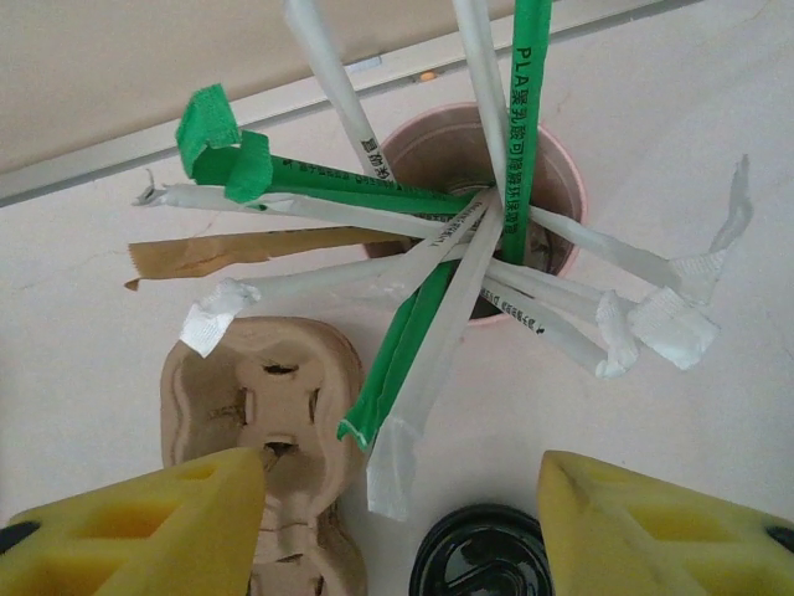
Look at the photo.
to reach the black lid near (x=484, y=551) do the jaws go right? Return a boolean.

true

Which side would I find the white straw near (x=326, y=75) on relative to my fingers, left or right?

For the white straw near (x=326, y=75), it's left.

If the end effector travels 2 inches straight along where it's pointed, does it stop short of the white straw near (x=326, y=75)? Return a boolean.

true

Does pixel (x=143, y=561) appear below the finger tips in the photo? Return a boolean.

True.

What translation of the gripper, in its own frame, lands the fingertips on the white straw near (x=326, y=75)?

Move 2.5 centimetres left, 6.6 centimetres up and 10.6 centimetres forward.

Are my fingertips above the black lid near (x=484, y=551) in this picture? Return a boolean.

True.

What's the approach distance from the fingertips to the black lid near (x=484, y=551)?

10.8 centimetres forward.

